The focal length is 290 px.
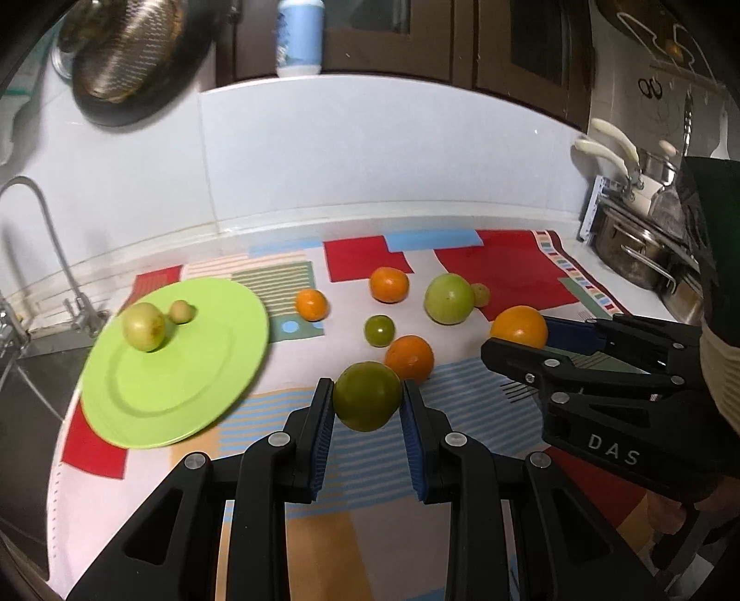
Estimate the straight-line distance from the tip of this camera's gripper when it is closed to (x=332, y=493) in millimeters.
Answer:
86

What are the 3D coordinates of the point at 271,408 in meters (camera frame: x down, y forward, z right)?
(0.073, 0.202, -0.073)

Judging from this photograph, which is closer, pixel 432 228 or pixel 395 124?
pixel 395 124

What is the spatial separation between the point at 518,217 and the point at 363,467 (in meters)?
0.477

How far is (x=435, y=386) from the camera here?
0.222m

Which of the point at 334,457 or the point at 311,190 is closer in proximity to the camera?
the point at 334,457

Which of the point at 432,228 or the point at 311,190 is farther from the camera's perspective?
the point at 432,228

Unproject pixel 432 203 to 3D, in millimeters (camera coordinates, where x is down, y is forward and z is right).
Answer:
(-172, 411, 102)

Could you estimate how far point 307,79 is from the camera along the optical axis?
25.4 cm

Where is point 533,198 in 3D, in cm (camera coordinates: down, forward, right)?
(-22.1, 44.2, 31.9)

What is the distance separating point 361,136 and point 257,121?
137 millimetres

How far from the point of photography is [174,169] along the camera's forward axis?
276 mm

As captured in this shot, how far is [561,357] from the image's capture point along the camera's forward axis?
0.107m

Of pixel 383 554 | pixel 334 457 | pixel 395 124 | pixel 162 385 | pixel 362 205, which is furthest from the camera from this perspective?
pixel 362 205

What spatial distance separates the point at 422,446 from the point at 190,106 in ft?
1.341

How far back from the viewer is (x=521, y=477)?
6.2cm

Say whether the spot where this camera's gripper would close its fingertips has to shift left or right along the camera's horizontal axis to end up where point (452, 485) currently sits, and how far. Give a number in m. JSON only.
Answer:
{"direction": "right", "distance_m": 0.023}

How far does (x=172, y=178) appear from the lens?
282 millimetres

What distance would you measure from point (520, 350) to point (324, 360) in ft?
0.533

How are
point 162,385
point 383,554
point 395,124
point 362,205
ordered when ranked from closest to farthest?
point 383,554
point 162,385
point 395,124
point 362,205

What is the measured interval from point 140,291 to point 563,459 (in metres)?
0.508

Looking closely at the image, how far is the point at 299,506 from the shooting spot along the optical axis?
0.145 m

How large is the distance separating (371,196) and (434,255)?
0.409ft

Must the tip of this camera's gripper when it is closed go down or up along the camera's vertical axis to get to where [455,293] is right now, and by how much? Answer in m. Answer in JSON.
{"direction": "up", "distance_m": 0.054}

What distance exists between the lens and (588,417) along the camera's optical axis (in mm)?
65

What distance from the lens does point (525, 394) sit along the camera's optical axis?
21.2 cm

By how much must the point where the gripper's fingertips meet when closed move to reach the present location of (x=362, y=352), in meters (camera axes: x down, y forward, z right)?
(-0.001, 0.120, -0.003)
